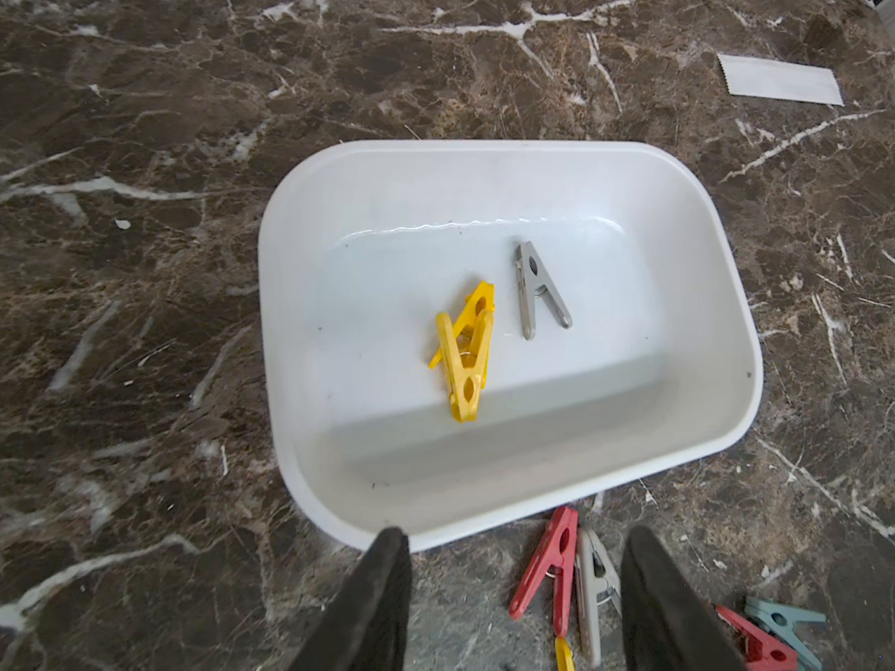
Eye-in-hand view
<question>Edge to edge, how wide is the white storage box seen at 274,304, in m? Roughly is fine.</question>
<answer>0.16 metres</answer>
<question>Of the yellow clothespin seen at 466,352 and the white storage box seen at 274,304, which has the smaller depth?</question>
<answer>The white storage box</answer>
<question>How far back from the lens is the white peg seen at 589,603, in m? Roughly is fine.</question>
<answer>0.24 metres</answer>
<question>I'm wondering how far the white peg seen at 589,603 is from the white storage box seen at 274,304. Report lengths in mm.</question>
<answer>205 millimetres</answer>
